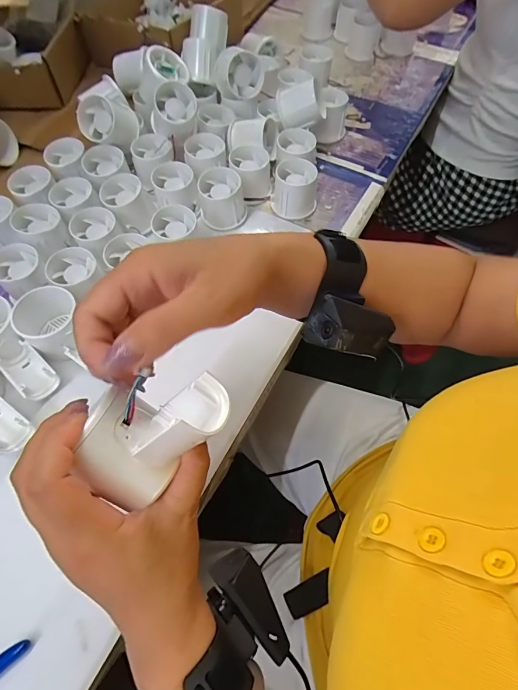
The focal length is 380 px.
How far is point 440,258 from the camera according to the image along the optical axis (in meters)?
0.299

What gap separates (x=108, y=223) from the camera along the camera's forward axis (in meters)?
0.435

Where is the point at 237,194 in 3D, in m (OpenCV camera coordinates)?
(-0.026, -0.178, 0.447)

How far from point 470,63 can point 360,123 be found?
0.248 metres

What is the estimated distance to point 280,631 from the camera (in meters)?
0.254

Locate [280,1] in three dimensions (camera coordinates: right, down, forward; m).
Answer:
(0.044, -0.711, 0.782)

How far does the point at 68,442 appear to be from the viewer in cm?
19.0

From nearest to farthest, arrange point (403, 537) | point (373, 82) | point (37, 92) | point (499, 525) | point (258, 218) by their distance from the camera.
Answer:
point (499, 525), point (403, 537), point (258, 218), point (37, 92), point (373, 82)

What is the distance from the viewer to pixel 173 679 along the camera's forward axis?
202 mm

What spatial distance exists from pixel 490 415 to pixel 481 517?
52 millimetres

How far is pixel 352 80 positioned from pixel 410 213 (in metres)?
0.270

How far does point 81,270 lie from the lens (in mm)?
409

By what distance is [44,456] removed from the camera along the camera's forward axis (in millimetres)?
181

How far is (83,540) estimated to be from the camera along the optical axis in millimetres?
187

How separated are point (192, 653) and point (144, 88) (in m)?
0.599

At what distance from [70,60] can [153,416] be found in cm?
71.3

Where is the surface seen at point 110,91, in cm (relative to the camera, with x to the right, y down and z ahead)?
(-19.6, -33.5, 50.0)

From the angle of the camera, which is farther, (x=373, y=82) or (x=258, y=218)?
(x=373, y=82)

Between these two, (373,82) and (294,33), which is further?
(294,33)

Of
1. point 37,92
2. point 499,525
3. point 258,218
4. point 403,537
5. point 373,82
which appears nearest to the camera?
point 499,525

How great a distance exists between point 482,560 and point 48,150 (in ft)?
1.967

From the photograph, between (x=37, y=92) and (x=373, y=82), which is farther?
(x=373, y=82)

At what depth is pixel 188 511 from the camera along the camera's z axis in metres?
0.216
